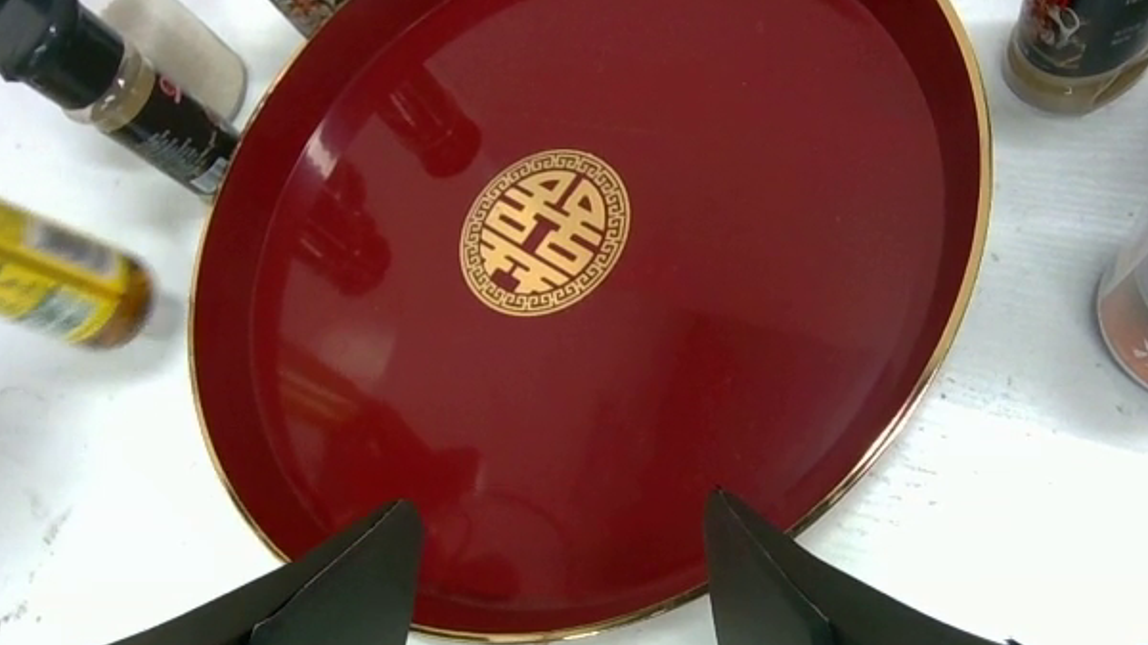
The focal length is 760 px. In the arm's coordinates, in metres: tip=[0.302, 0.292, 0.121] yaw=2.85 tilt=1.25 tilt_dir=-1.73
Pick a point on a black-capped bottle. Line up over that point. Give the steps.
Black-capped bottle: at (48, 44)
Where the gripper would land: (676, 574)
Gap right in the image ≈ -0.194 m
Gap up in the image ≈ 0.186 m
Image right, in the arm's axes = (cos(yaw), sin(yaw)) = (cos(2.85), sin(2.85)) = (-0.958, 0.287)
Image up, in the arm's axes = (-sin(yaw), cos(yaw)) = (-0.287, -0.958)
Move = gap right × image right + gap up × image up = -0.194 × (-0.958, 0.287) + 0.186 × (-0.287, -0.958) = (0.132, -0.234) m
New position = tip + move = (0.302, 0.292) + (0.132, -0.234) = (0.434, 0.058) m
Distance to move = √(0.132² + (-0.234)²) = 0.269 m
Lined up before moving (within 0.02 m)? 0.269 ≥ 0.02, so no
